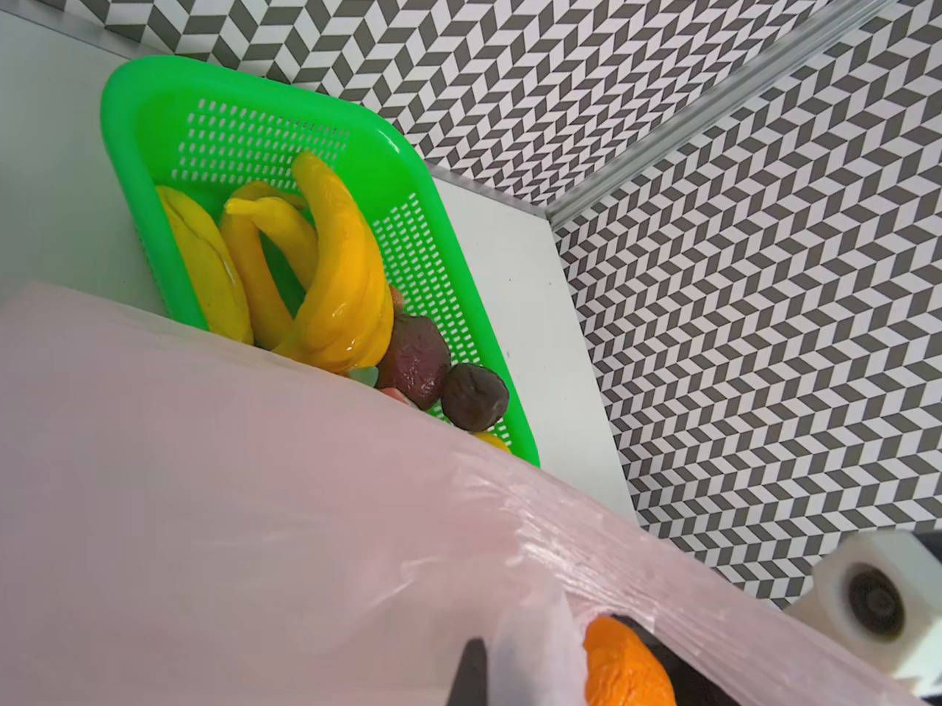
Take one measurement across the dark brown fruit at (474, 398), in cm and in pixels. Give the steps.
Actual size ≈ 5.7 cm
Opposite edges: (444, 383), (504, 413)
Size in pixels = √((504 - 444)² + (413 - 383)²) = 67 px
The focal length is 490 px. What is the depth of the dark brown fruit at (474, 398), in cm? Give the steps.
Depth = focal length · actual size / size in pixels = 490 · 5.7 / 67 = 41.7 cm
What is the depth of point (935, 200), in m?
0.578
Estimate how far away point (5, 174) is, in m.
0.321
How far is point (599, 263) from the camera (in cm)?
85.0
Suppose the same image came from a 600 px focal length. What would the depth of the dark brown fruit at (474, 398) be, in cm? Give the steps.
Depth = focal length · actual size / size in pixels = 600 · 5.7 / 67 = 51.0 cm
